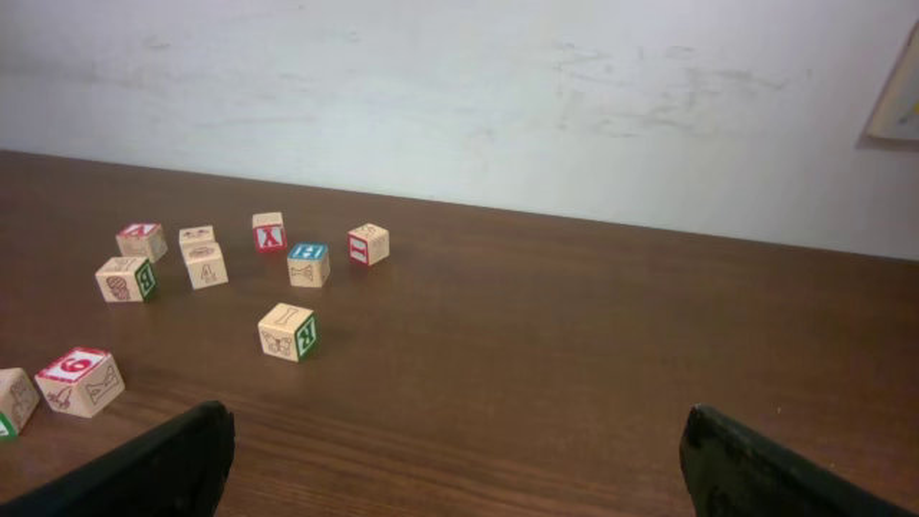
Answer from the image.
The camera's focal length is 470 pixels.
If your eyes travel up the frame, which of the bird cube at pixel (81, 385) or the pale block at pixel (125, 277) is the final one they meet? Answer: the pale block
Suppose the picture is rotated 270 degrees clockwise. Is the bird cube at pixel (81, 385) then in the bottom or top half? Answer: bottom
